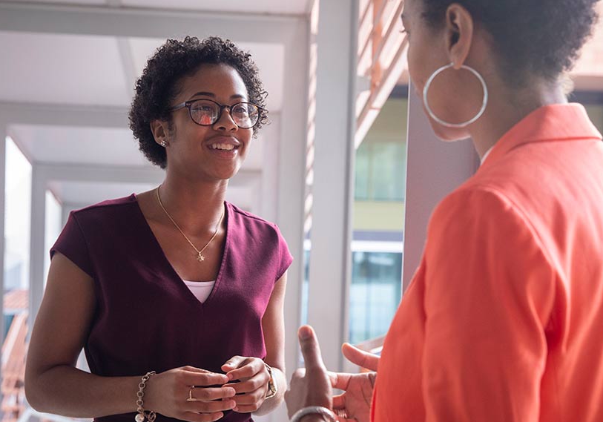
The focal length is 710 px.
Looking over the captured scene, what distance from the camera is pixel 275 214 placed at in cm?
402

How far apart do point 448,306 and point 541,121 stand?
0.26m

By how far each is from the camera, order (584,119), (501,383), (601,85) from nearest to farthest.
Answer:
(501,383), (584,119), (601,85)

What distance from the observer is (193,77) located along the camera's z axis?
1705mm

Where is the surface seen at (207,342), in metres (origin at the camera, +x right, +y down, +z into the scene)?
(-0.21, 0.29, 1.56)

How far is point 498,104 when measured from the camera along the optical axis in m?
0.85

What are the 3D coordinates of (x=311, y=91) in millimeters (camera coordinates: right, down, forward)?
(49, -609, 3609)

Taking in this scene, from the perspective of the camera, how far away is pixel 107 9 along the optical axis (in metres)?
3.46

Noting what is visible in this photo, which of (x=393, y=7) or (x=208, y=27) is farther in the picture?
(x=208, y=27)

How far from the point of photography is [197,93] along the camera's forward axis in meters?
1.68

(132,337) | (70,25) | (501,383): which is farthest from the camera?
(70,25)

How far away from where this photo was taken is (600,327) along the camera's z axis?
76 cm

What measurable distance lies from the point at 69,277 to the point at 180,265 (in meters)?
0.25

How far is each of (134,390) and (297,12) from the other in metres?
2.51

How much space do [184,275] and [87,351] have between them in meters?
0.26

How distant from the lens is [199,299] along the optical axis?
1.58 m

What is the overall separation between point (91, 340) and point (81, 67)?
107 inches

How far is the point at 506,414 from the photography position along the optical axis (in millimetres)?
696

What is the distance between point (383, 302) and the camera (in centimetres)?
846

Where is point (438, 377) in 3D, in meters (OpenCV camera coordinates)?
(0.14, 0.17, 0.72)

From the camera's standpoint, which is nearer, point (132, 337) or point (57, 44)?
point (132, 337)

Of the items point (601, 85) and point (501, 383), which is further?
point (601, 85)

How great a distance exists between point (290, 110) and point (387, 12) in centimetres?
107
